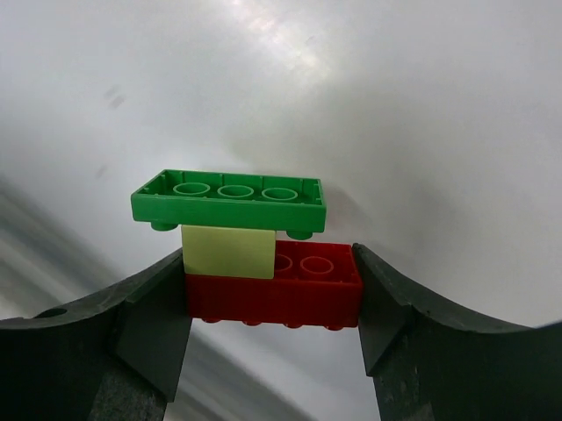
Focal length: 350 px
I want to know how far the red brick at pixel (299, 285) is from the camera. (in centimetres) about 12.0 centimetres
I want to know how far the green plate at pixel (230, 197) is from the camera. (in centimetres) about 11.4 centimetres
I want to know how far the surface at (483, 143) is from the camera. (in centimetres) about 15.6 centimetres
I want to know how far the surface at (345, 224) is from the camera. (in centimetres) about 17.4 centimetres
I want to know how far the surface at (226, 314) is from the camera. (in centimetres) about 12.5 centimetres
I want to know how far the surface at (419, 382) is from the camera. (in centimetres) about 7.0 centimetres
